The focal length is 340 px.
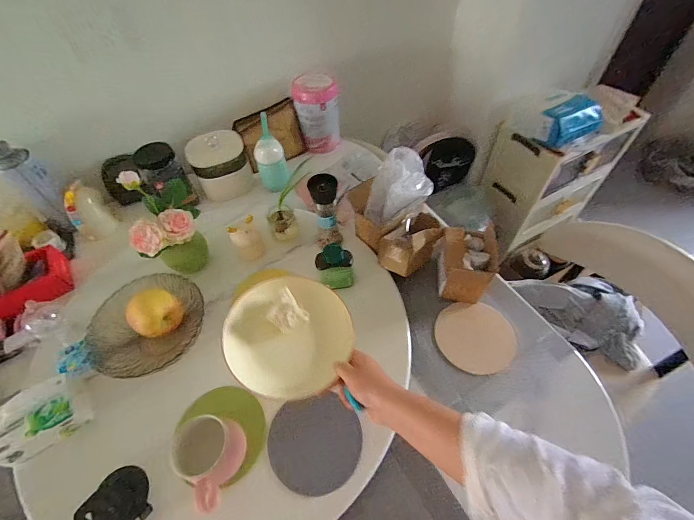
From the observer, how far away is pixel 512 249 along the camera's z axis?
57.30 inches

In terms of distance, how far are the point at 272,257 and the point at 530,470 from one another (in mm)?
624

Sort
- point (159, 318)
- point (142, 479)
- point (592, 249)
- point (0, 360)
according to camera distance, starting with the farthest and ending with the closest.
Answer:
1. point (592, 249)
2. point (0, 360)
3. point (159, 318)
4. point (142, 479)

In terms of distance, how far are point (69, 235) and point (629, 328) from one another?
1.610 m

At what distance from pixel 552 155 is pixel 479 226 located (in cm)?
33.6

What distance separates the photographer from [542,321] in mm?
703

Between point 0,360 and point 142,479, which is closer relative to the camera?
point 142,479

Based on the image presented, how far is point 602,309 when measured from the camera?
39.95 inches

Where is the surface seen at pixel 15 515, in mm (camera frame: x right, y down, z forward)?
(-543, 419, 552)

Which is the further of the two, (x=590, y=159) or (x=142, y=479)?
(x=590, y=159)

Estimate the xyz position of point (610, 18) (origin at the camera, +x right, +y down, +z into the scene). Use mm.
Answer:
(901, -825, 1150)

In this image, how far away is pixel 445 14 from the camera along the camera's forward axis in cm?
114.2

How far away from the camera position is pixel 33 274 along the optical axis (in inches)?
31.33

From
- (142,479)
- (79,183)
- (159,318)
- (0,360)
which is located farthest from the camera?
(79,183)

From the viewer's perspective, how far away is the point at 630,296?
102.1 cm

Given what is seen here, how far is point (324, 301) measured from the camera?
586 mm

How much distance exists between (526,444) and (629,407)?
910 millimetres

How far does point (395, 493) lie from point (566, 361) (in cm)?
40.7

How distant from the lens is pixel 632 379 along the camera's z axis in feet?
3.150

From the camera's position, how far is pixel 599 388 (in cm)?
62.1

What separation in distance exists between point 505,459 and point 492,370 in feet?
1.076

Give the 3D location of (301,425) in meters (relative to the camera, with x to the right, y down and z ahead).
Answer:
(-0.077, 0.279, 0.569)
